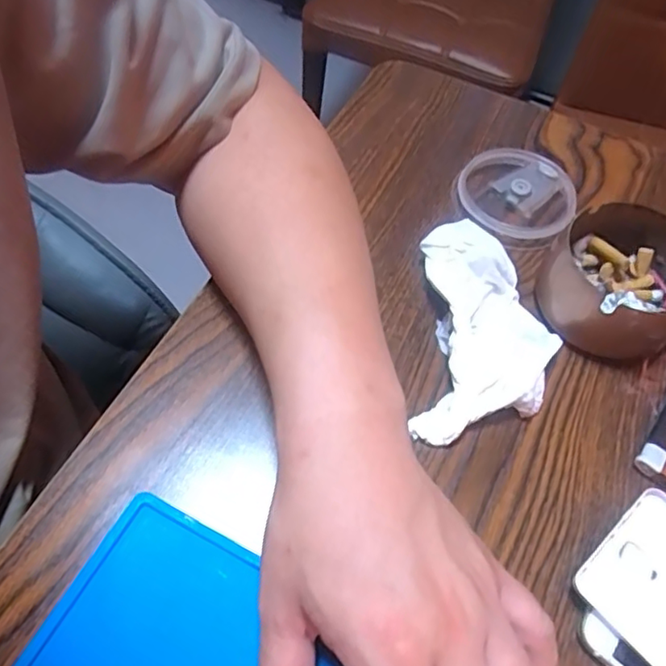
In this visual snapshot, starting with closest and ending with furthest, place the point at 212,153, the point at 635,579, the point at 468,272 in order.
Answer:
1. the point at 635,579
2. the point at 212,153
3. the point at 468,272

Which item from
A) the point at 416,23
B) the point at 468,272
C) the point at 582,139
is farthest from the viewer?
the point at 416,23

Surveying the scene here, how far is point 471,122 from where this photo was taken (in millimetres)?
480

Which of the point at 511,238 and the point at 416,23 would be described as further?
the point at 416,23

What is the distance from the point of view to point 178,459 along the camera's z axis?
12.07 inches

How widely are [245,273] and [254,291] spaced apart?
14 millimetres

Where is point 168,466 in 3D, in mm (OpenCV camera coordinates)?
(-84, 68, 304)

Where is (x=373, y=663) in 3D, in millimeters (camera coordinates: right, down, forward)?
(14, 116, 208)

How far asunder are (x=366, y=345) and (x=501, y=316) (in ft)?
0.396

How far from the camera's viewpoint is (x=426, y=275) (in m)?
0.376

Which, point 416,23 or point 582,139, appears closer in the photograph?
point 582,139

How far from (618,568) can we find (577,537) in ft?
0.076

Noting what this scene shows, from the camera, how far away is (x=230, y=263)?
0.314 meters

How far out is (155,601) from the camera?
271 mm

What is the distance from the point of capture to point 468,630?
8.74 inches

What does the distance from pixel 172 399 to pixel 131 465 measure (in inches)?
1.63

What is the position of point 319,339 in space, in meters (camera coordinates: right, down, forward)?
(-0.006, 0.003, 0.269)

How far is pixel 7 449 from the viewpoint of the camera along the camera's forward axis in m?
0.324

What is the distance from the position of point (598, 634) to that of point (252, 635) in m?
0.156

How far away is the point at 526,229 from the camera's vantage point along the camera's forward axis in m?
0.395

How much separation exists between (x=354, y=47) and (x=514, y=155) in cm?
87.4

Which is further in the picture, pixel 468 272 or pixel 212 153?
pixel 468 272

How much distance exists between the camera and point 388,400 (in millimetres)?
270
